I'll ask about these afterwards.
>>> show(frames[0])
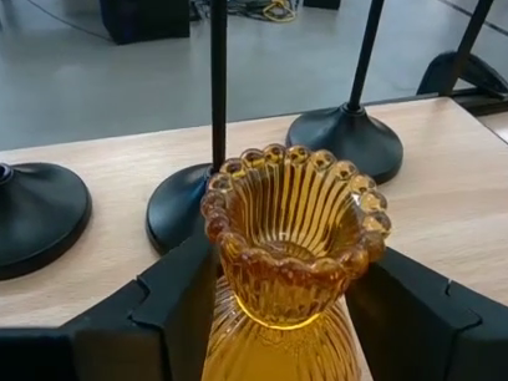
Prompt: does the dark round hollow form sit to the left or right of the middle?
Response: left

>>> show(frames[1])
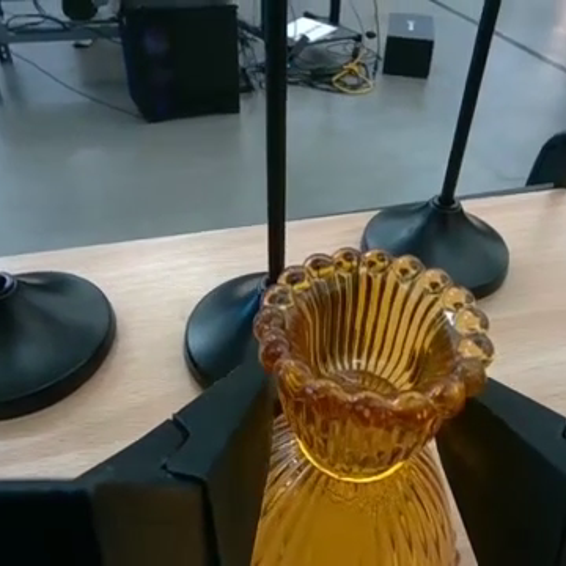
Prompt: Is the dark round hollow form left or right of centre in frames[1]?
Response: left

